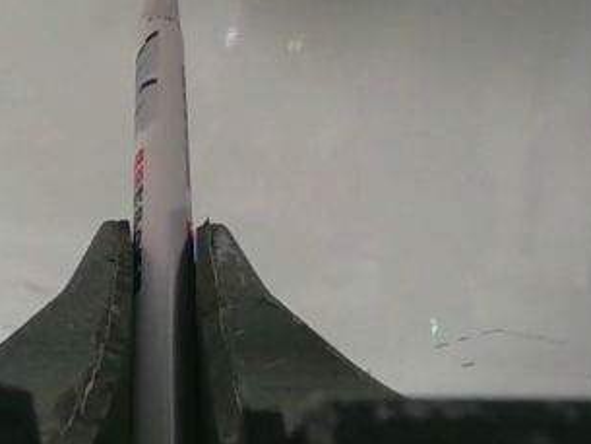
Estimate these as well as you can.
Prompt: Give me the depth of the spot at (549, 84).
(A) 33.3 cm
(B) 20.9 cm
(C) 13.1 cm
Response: B

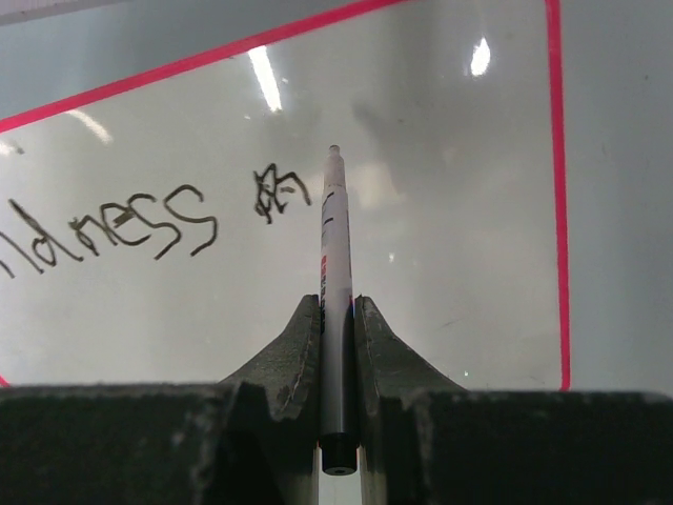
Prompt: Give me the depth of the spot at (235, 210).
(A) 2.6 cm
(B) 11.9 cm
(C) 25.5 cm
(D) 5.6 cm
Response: C

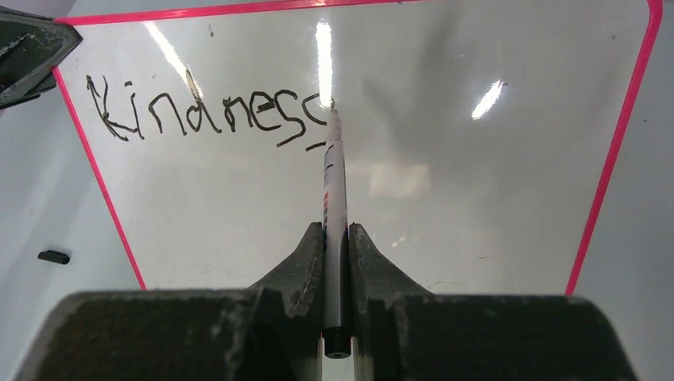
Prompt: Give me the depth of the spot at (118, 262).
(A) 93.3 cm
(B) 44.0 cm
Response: B

